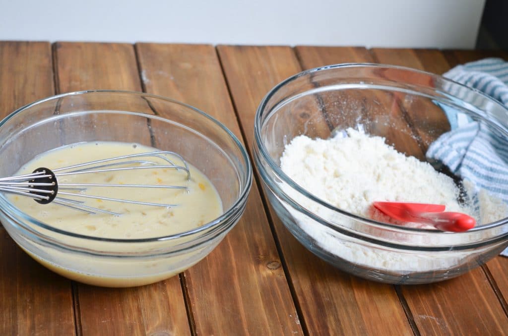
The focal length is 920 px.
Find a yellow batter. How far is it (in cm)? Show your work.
Pixel: (130, 215)
Edge pixels: (12, 201), (219, 215)
Size in the image = √((219 − 12)² + (215 − 201)²) = 207 px
Actual size ≈ 18.7 cm
Distance = focal length × actual size ÷ size in the image = 920 × 18.7 ÷ 207 = 83.1 cm
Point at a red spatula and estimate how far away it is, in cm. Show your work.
Pixel: (426, 215)
Edge pixels: (374, 205), (474, 224)
Size in the image = √((474 − 374)² + (224 − 205)²) = 102 px
Actual size ≈ 9.4 cm
Distance = focal length × actual size ÷ size in the image = 920 × 9.4 ÷ 102 = 84.8 cm
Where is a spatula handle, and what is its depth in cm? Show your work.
Pixel: (448, 221)
Edge pixels: (415, 216), (474, 224)
Size in the image = √((474 − 415)² + (224 − 216)²) = 60 px
Actual size ≈ 5.2 cm
Distance = focal length × actual size ÷ size in the image = 920 × 5.2 ÷ 60 = 79.7 cm
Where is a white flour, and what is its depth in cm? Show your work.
Pixel: (365, 174)
Edge pixels: (282, 156), (471, 211)
Size in the image = √((471 − 282)² + (211 − 156)²) = 197 px
Actual size ≈ 20.0 cm
Distance = focal length × actual size ÷ size in the image = 920 × 20.0 ÷ 197 = 93.4 cm
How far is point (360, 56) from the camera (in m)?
1.21
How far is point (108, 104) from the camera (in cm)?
91.9
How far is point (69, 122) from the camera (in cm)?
90.6
